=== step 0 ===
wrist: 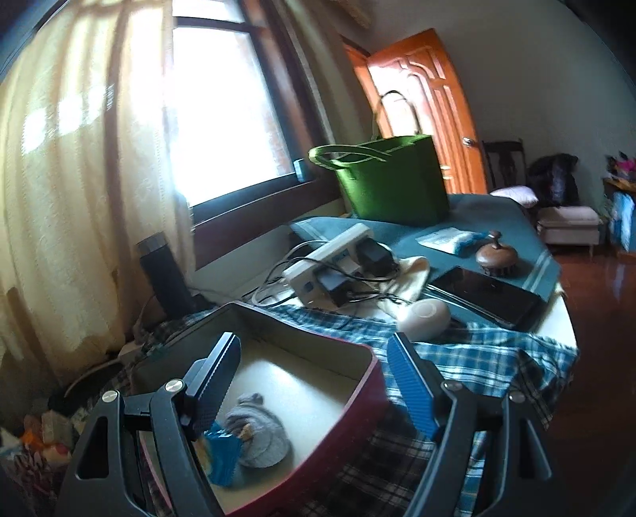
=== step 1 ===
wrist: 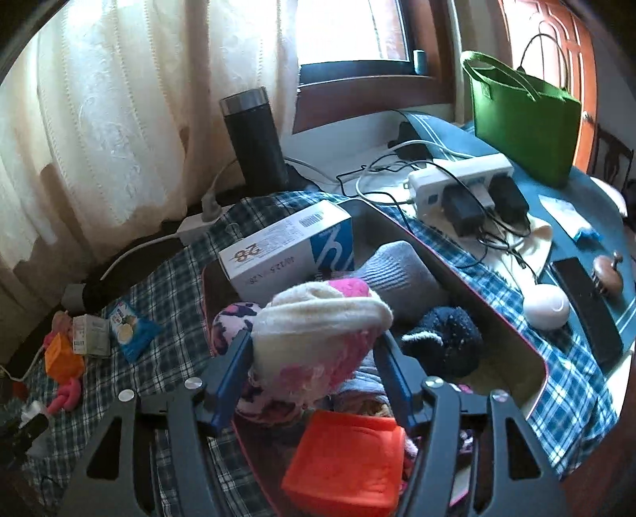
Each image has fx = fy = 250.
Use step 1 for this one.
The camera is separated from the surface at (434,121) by 19 inches.
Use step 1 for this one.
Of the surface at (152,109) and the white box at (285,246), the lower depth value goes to the white box at (285,246).
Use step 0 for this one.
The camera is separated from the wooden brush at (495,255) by 12 inches.
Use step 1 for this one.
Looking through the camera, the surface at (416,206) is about 13 inches away.
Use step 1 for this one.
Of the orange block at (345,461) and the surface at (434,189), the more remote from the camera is the surface at (434,189).
